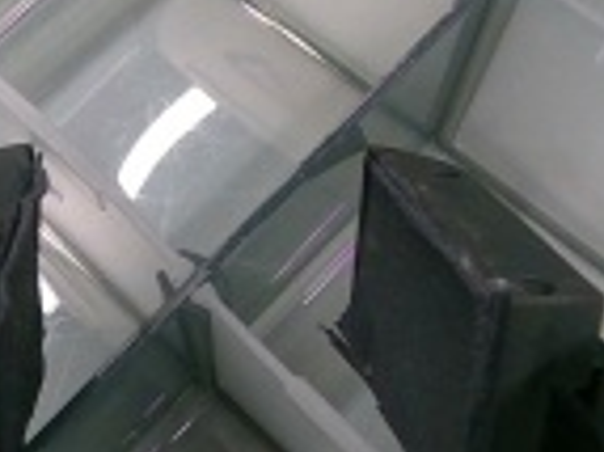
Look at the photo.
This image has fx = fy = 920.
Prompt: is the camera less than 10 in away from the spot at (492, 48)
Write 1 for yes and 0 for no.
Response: 1

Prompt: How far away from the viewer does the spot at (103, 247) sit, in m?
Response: The camera is 0.119 m from the spot at (103, 247).

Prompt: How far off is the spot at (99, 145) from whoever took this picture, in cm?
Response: That's 13.6 cm.

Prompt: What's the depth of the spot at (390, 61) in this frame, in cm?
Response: It's 13.3 cm away.

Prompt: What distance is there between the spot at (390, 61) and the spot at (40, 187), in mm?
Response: Roughly 60 mm in a straight line.

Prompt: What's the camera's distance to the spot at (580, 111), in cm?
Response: 11.1 cm from the camera.

